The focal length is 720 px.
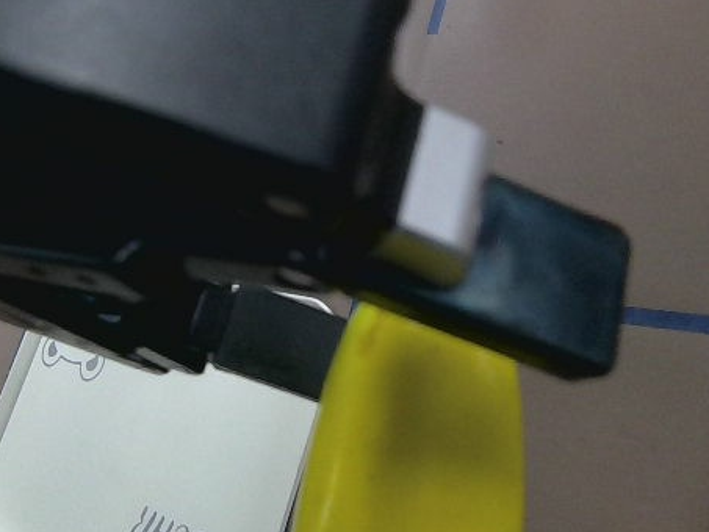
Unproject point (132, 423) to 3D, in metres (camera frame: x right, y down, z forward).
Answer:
(-0.184, 0.130, 0.588)

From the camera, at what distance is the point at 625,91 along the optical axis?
0.455m

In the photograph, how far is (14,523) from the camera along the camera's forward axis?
627 mm

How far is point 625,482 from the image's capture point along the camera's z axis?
0.377 meters

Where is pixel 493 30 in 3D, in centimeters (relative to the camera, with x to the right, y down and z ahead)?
(10.0, -17.0, 53.1)

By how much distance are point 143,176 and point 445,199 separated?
3.9 cm

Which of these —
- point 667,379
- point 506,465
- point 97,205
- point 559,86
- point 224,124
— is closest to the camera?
point 224,124

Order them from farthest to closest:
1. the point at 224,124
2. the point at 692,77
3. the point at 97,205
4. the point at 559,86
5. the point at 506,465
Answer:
the point at 559,86
the point at 692,77
the point at 506,465
the point at 97,205
the point at 224,124

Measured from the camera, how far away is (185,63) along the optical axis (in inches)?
2.94

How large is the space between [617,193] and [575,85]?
0.280ft

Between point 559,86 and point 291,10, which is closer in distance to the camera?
point 291,10

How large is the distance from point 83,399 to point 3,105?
0.606 meters

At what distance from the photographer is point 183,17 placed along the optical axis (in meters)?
0.075

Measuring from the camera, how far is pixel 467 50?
1.761 ft

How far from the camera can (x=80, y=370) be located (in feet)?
2.139

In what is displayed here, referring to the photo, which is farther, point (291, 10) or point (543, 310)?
point (543, 310)

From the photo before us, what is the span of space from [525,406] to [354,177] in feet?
1.215

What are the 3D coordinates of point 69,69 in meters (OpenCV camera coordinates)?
(-0.029, -0.020, 0.072)

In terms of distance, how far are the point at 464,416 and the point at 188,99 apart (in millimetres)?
93

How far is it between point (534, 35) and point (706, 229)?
188 millimetres

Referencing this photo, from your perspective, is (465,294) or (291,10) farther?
(465,294)

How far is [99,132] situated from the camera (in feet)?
0.262

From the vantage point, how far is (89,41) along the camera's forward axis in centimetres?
7.3
